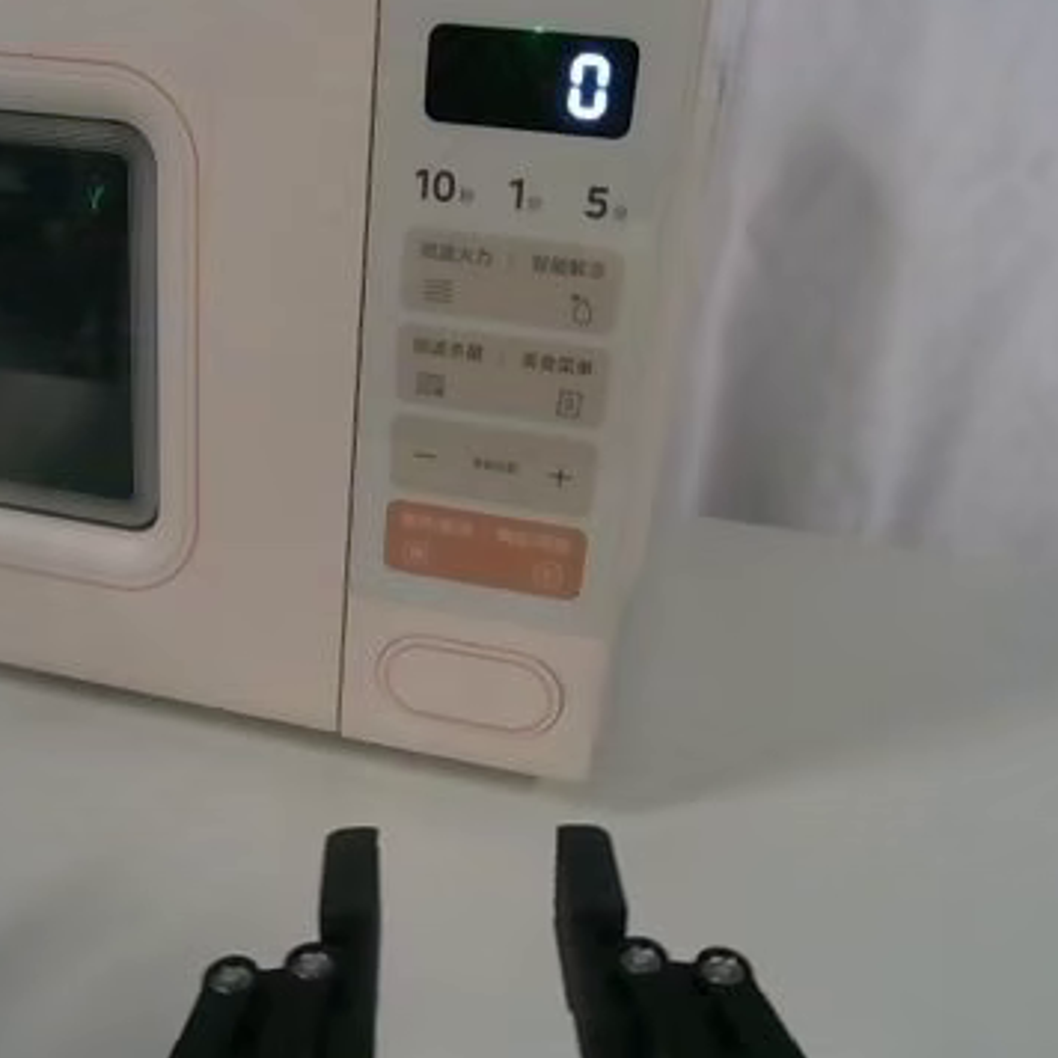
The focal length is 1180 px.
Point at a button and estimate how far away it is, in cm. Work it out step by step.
Pixel: (474, 682)
Endpoints: (377, 669), (561, 702)
Span in pixels = √((561 − 377)² + (702 − 669)²) = 187 px
Actual span ≈ 5.7 cm
Distance from the camera = focal length × actual span ÷ span in pixels = 1180 × 5.7 ÷ 187 = 36.0 cm
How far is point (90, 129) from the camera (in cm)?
32.8
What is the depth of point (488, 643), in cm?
35.3
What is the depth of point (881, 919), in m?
0.339
